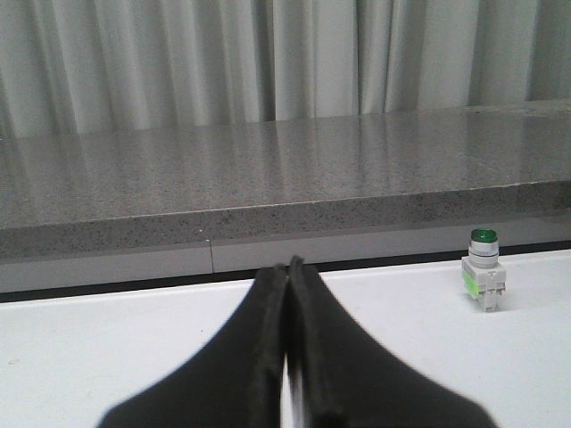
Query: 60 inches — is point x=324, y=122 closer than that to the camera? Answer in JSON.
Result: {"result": true}
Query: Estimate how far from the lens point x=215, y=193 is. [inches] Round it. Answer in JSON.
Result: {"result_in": 22}
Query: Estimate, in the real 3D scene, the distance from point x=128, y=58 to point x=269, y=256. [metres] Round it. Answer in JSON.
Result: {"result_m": 0.75}
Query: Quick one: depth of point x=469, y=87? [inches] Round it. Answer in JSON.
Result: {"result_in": 46}
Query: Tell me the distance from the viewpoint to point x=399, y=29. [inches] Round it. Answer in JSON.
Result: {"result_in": 42}
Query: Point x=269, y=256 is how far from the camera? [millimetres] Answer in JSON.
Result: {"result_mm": 545}
